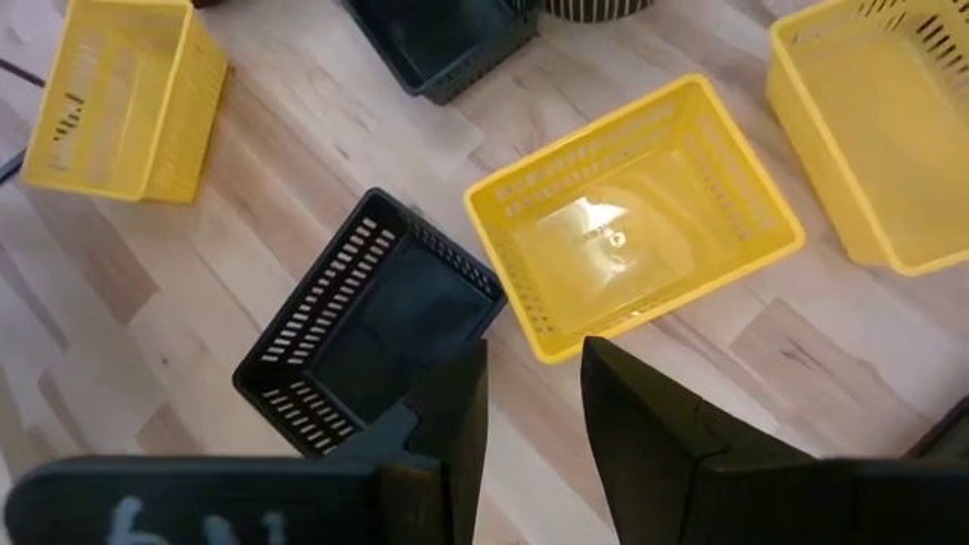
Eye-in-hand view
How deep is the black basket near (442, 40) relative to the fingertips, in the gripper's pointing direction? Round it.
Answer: about 12 in
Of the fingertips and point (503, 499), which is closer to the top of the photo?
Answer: the fingertips
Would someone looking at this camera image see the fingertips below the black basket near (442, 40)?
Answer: yes
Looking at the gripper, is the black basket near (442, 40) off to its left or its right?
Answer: left
